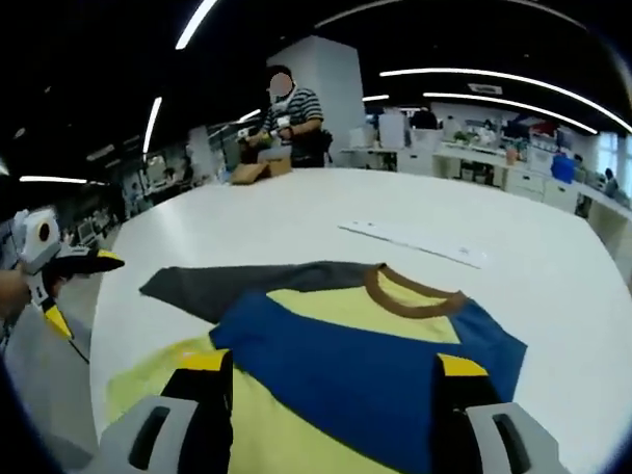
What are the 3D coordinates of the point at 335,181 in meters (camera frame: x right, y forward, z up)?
(0.076, 0.868, 0.224)

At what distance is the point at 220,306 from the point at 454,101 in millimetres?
5796

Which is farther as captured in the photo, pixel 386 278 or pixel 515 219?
pixel 515 219

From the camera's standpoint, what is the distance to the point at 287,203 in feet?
2.204

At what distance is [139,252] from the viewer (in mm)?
540

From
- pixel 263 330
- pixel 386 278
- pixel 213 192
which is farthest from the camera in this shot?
pixel 213 192

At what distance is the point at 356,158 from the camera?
9.667 feet

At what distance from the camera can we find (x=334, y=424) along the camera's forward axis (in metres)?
0.123

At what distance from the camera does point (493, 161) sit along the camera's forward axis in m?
1.573

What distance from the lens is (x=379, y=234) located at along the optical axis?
402 mm

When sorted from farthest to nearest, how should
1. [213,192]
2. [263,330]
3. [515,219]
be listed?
[213,192]
[515,219]
[263,330]

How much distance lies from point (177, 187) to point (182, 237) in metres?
4.498

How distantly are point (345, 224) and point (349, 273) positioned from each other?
18.8 centimetres

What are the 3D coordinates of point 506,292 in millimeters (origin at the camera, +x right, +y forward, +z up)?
(252, 205, -69)

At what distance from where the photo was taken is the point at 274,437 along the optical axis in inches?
4.62

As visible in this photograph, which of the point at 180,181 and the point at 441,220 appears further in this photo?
the point at 180,181

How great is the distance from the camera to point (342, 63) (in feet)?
8.708

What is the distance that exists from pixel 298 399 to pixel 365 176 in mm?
877

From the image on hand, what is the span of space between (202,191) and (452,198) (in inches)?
54.19

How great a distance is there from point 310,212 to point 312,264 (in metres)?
0.256

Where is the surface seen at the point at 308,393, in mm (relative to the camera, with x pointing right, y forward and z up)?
(-8, 152, -131)

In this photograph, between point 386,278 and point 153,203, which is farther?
point 153,203

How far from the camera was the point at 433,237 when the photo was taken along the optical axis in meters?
0.366
